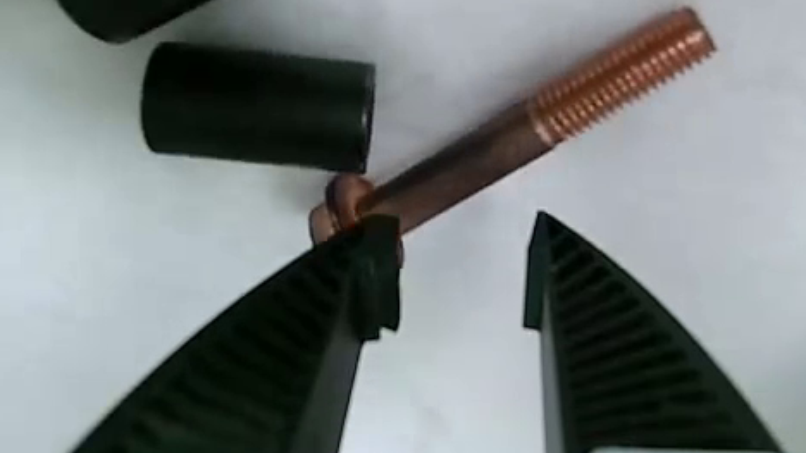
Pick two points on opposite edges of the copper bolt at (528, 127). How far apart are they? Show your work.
Physical size ≈ 8.1 cm
Opposite edges: (312, 234), (711, 38)
Apparent size = √((711 - 312)² + (234 - 38)²) = 445 px
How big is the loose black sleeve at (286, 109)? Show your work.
Physical size ≈ 3.6 cm
Opposite edges: (142, 94), (372, 118)
Apparent size = √((372 - 142)² + (118 - 94)²) = 231 px
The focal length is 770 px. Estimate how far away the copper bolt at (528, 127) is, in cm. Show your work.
Distance = focal length × physical size / apparent size = 770 × 8.1 / 445 = 14.0 cm
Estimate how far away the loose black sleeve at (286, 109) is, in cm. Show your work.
Distance = focal length × physical size / apparent size = 770 × 3.6 / 231 = 12.0 cm
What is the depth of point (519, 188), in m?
0.153
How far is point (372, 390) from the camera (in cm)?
19.5
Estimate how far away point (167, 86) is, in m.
0.122
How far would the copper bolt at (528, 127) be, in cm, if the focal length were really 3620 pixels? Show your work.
Distance = focal length × physical size / apparent size = 3620 × 8.1 / 445 = 65.9 cm
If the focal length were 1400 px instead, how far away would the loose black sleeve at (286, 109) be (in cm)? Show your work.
Distance = focal length × physical size / apparent size = 1400 × 3.6 / 231 = 21.8 cm
